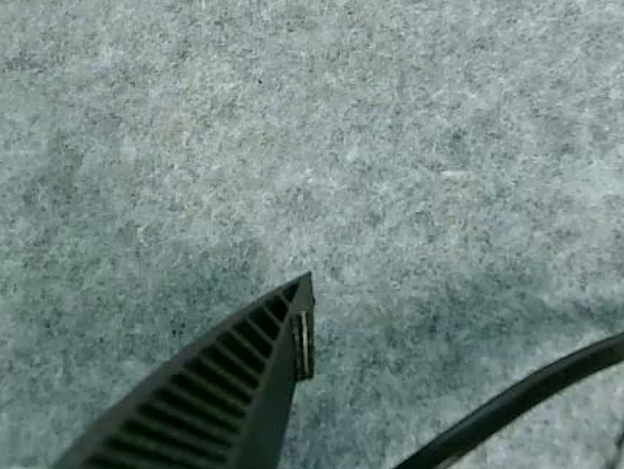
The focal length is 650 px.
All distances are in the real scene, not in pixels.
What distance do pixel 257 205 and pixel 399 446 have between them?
0.068 m

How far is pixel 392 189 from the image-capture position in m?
0.162

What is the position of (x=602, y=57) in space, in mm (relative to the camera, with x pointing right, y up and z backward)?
(71, 43, -156)

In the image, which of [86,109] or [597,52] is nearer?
[597,52]

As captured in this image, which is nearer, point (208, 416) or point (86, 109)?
point (208, 416)

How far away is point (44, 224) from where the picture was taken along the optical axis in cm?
18.8

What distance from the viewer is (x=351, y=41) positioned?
176 mm

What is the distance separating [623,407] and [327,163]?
8.8cm

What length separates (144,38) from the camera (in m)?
0.195

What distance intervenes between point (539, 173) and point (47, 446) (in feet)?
0.453

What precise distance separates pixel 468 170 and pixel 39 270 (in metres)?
0.118

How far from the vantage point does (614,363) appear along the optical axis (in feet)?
0.425

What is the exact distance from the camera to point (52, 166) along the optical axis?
19.2 centimetres

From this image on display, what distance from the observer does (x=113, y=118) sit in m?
0.190

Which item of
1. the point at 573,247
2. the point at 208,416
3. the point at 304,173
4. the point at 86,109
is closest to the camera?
the point at 208,416

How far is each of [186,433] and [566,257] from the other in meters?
0.097

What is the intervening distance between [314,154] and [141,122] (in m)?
0.053

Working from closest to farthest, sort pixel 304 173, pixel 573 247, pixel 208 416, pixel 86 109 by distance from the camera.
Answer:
pixel 208 416 → pixel 573 247 → pixel 304 173 → pixel 86 109

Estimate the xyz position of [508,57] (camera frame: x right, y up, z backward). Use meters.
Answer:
(0.050, 0.045, -0.163)

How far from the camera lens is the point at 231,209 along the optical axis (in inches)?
6.82

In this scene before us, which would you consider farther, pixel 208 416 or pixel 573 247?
pixel 573 247

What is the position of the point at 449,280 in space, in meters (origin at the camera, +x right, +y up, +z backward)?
(0.032, -0.011, -0.153)

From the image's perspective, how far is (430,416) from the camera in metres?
0.147
